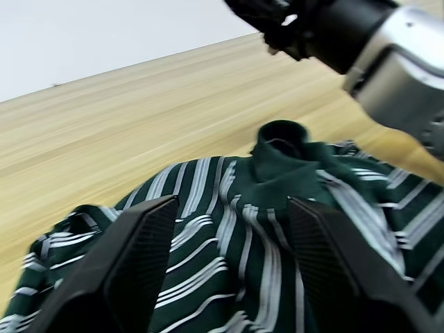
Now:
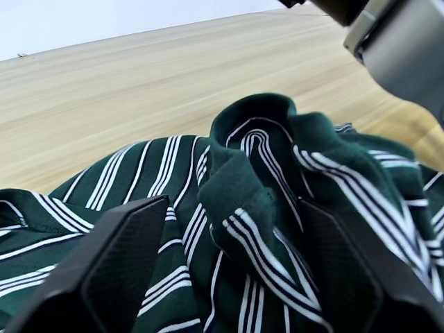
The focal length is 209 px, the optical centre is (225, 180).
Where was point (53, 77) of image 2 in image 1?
[90, 105]
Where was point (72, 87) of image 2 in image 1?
[109, 114]
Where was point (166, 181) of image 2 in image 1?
[201, 194]
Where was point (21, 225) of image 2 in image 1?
[97, 231]
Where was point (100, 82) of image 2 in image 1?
[132, 109]
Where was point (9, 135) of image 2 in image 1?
[65, 159]
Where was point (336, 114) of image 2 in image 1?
[342, 130]
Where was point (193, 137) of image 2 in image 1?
[220, 157]
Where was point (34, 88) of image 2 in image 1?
[76, 116]
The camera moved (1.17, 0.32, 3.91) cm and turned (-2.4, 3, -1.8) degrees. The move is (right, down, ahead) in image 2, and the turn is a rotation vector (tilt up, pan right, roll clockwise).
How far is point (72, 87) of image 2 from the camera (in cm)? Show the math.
Same point in image 1: (109, 114)
Lens distortion: small
Without the rotation = (109, 114) rotated by (2.4, -3, 1.8) degrees = (95, 98)
Parallax in x = 95 - 72 = 23 px
Pixels from centre = 95 - 225 = -130 px
Depth = (focal length × move right - pixels from centre × move ahead) / parallax = (209 × 1.17 - (-130) × 3.91) / 23 = (244.53 - (-508.3)) / 23 = 752.83 / 23 = 32.7 cm
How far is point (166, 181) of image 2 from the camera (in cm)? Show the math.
Same point in image 1: (201, 194)
Lens distortion: small
Without the rotation = (201, 194) rotated by (2.4, -3, 1.8) degrees = (190, 184)
Parallax in x = 190 - 166 = 24 px
Pixels from centre = 190 - 225 = -35 px
Depth = (focal length × move right - pixels from centre × move ahead) / parallax = (209 × 1.17 - (-35) × 3.91) / 24 = (244.53 - (-136.85)) / 24 = 381.38 / 24 = 15.9 cm
